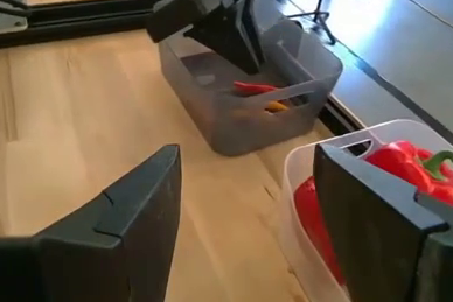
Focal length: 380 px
how should u move the fingers to reach the small red pepper at [418, 166] (side, height, depth)
Give it in m.
Answer: right: 0.129, down: 0.083, forward: 0.134
is it lined up with the dark grey plastic bin at [239, 128] within 0.04 m or not
Answer: no
